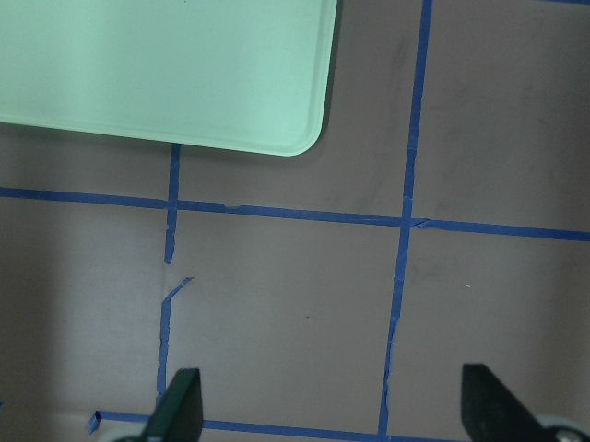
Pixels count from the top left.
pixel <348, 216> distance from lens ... 0.44 metres
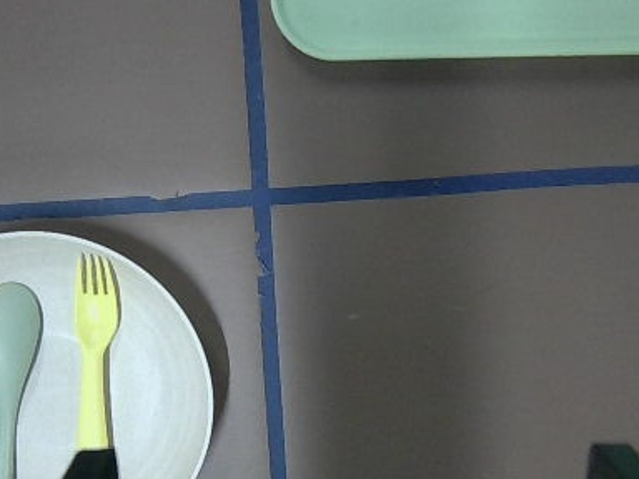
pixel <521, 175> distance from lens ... 0.45 metres
